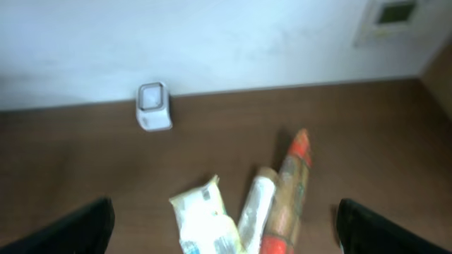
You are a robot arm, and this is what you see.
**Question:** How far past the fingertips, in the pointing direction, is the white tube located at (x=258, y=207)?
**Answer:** 11.5 inches forward.

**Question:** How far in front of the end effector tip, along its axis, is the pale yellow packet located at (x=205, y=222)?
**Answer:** Still 10.5 inches.

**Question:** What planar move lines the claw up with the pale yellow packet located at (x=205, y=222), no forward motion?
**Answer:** 1.6 inches left and 11.7 inches down, then it's aligned.

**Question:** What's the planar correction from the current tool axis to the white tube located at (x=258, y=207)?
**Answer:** To line the gripper up with the white tube located at (x=258, y=207) in its own frame, it should move 2.7 inches right and 11.1 inches down.

